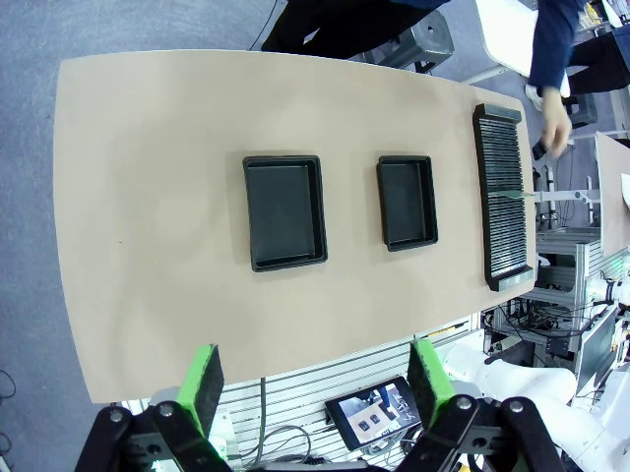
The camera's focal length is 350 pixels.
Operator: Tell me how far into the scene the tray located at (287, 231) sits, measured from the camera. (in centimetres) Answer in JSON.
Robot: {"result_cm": 62.6}
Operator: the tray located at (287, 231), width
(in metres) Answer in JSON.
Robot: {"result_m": 0.128}
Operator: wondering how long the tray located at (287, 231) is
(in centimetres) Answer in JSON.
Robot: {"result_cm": 19.0}
